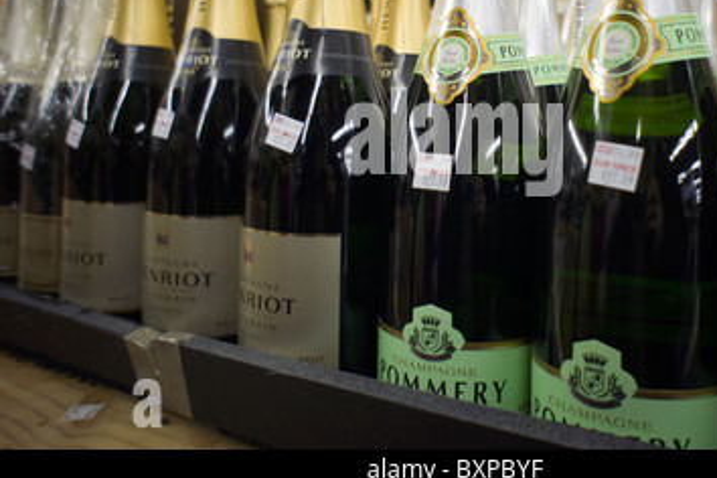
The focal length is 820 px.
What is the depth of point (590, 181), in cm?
37.9
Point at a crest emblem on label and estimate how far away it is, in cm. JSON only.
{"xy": [618, 45], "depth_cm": 38.5}
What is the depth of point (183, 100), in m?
0.539
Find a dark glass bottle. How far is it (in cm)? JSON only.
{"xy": [207, 124], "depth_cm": 53.3}
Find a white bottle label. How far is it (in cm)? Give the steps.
Location: (290, 294)
Edges: (280, 235), (302, 359)
Size in the image = sqrt((302 - 280)^2 + (359 - 235)^2) = 126 px
Real size ≈ 6.5 cm
Distance = focal length * real size / size in the image = 820 * 6.5 / 126 = 42.3 cm
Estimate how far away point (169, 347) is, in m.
0.399
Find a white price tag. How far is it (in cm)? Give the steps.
Location: (616, 167)
Edges: (592, 161), (639, 171)
Size in the image = sqrt((639 - 592)^2 + (171 - 161)^2) = 48 px
Real size ≈ 2.2 cm
Distance = focal length * real size / size in the image = 820 * 2.2 / 48 = 37.6 cm
